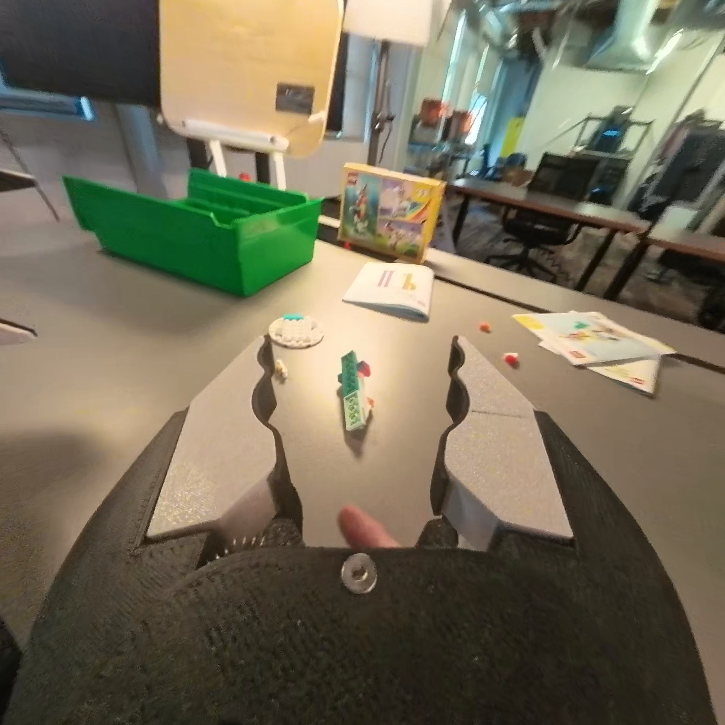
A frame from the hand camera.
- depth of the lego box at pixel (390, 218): 58.7 centimeters
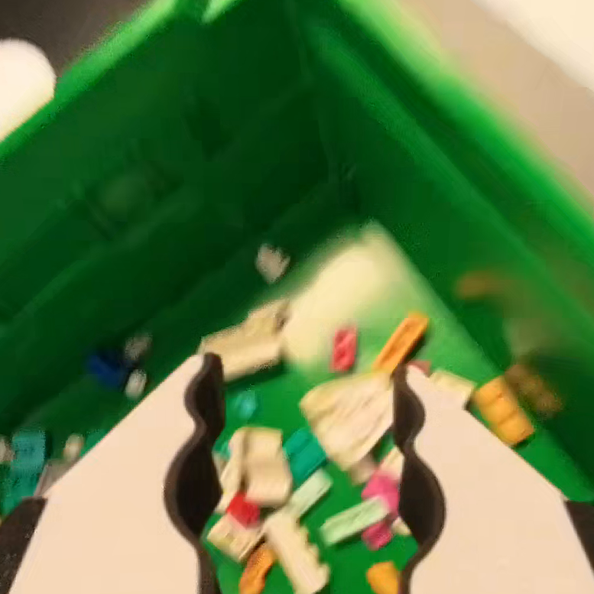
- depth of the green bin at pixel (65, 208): 21.0 centimeters
